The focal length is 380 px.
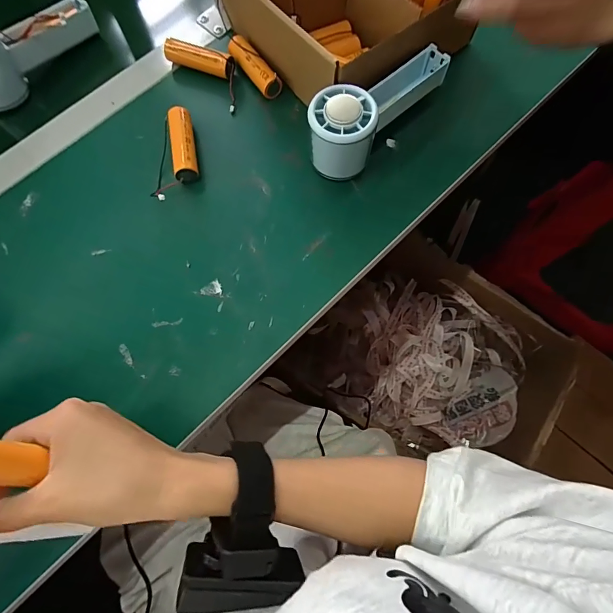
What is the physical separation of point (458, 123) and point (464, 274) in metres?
0.42

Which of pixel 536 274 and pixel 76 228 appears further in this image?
pixel 536 274

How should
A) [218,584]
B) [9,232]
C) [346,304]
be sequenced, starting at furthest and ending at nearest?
1. [346,304]
2. [9,232]
3. [218,584]

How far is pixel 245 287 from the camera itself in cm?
33.0

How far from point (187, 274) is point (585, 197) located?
913mm

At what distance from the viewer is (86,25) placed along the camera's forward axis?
41.4 cm

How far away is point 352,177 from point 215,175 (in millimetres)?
132

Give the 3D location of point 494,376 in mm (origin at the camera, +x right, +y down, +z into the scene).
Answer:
(370, 137, 739)

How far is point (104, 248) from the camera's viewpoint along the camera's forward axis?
0.34m

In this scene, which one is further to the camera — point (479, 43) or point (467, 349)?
point (467, 349)

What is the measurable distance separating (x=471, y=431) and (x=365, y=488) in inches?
22.21

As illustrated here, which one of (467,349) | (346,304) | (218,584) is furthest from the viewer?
(346,304)

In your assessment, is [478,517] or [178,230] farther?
[178,230]

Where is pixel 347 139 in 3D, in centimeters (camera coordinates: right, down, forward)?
(3.4, -13.7, 31.0)

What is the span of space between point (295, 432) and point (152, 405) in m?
0.22

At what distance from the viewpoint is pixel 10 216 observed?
35.5cm

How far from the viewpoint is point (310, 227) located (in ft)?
1.13

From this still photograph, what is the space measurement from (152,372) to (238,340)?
74 mm

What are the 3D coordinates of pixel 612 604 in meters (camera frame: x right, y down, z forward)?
(0.112, 0.109, 0.138)

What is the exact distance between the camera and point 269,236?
34.2 centimetres

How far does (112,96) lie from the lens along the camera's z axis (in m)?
0.39

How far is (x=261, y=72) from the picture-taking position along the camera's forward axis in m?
0.37

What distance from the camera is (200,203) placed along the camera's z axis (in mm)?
357
